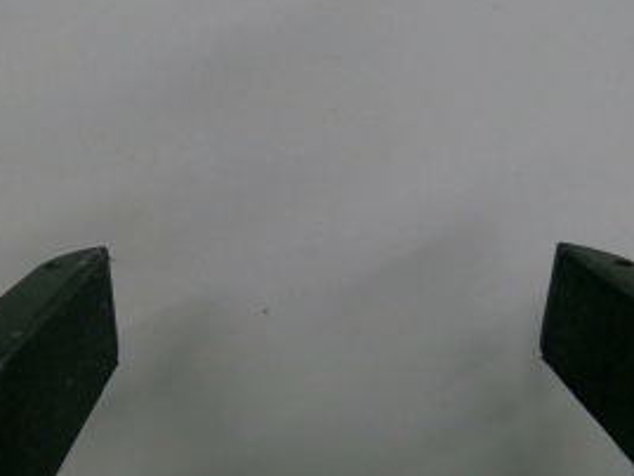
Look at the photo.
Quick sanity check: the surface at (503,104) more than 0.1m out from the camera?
yes
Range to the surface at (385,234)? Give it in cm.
12.6cm
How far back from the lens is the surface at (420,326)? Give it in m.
0.119m
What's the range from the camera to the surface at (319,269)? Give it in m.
0.124m
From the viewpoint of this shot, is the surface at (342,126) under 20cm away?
yes
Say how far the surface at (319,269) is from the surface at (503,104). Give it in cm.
6.5cm
